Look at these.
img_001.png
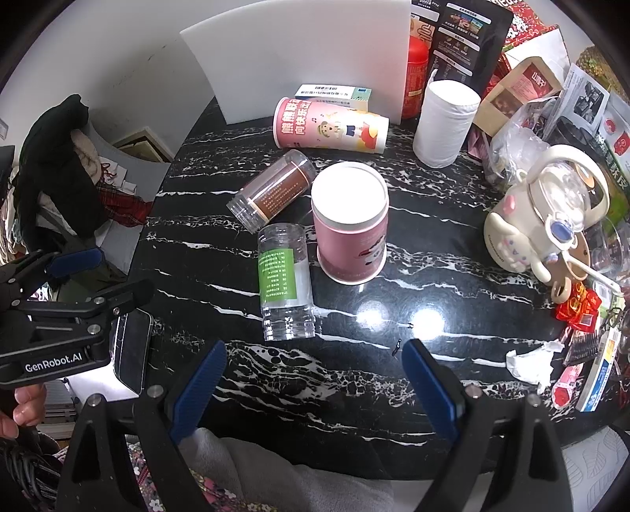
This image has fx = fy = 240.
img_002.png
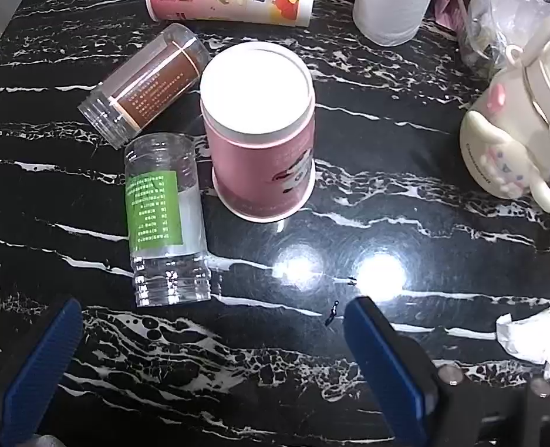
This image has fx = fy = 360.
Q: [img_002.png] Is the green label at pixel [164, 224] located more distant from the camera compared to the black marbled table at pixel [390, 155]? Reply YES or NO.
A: NO
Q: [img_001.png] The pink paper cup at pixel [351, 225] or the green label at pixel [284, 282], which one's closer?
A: the pink paper cup
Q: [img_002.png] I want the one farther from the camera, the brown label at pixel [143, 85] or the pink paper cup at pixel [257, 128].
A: the brown label
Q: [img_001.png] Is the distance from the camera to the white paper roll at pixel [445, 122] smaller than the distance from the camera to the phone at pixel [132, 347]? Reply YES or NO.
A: YES
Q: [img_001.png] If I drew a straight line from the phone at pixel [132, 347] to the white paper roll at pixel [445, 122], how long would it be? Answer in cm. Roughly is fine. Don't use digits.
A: fifty-nine centimetres
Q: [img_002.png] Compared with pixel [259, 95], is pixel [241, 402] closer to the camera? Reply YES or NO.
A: NO
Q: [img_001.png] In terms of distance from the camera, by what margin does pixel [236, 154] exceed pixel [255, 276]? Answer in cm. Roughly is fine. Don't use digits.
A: seven centimetres
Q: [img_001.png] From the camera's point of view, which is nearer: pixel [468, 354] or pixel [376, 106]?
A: pixel [468, 354]
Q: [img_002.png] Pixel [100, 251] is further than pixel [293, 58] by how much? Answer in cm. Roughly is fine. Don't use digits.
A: twelve centimetres
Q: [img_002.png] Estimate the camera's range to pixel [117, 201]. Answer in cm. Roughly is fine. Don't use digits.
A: thirty-one centimetres
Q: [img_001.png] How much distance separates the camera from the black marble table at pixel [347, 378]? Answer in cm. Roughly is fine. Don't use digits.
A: twenty-seven centimetres
